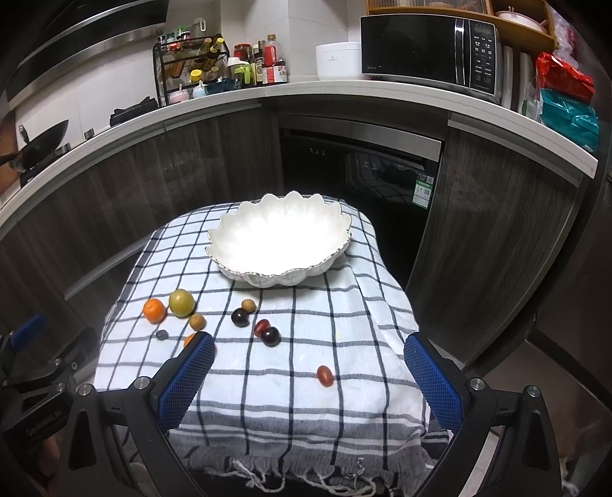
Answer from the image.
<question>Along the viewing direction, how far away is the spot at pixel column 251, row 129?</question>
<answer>29.2in.</answer>
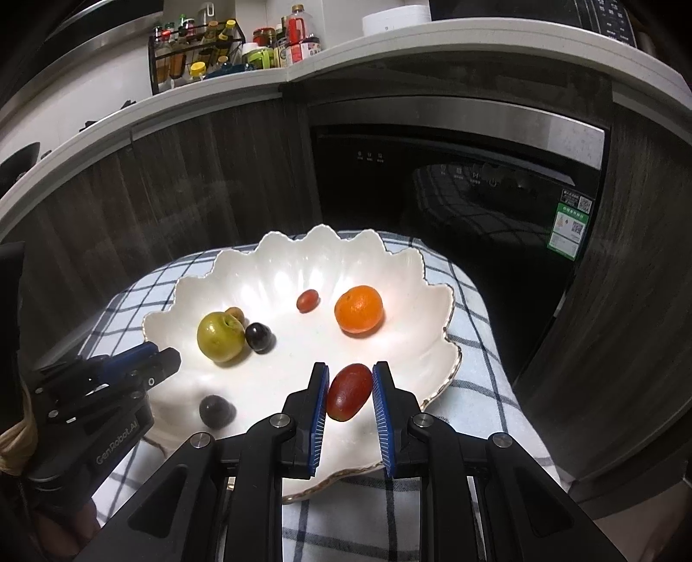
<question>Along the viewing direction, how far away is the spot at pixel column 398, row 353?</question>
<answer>8.7in.</answer>
